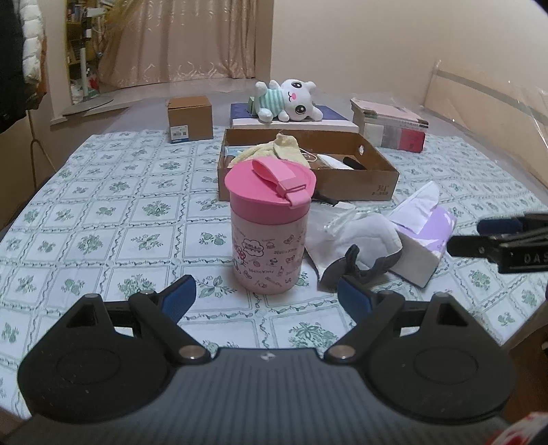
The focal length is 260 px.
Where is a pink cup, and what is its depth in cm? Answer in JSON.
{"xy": [271, 190], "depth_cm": 23.1}
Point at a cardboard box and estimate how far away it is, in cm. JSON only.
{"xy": [189, 115], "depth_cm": 62.5}
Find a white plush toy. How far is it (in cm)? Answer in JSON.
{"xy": [290, 101], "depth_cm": 62.1}
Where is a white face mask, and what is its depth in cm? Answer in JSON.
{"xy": [334, 229], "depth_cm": 31.6}
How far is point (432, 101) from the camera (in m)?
1.469
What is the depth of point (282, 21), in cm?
114.0
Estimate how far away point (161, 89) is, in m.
1.559
